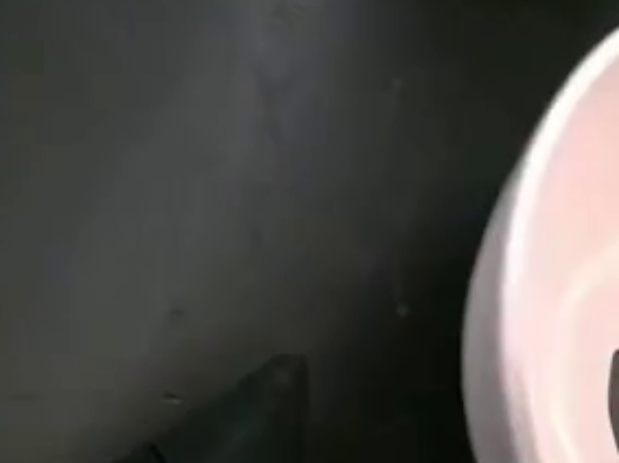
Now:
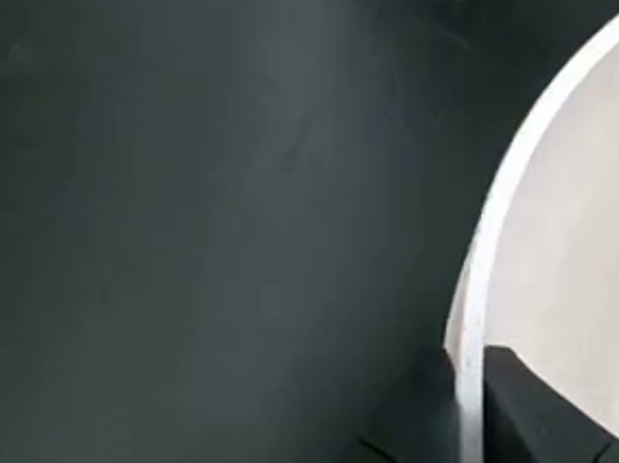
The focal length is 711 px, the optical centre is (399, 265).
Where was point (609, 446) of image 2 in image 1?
on the gripper
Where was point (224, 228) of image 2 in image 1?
out of view
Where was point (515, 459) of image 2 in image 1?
on the gripper
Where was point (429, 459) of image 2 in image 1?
on the gripper
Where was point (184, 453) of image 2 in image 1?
out of view
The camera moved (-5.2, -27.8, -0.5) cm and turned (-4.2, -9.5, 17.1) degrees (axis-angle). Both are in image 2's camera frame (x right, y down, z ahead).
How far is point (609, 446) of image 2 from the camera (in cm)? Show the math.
Match in image 1: it moves with the camera, so can't triangulate
Depth ≈ 7.3 cm
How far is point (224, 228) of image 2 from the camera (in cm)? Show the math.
Match in image 1: out of view, so can't triangulate
Depth ≈ 23.3 cm
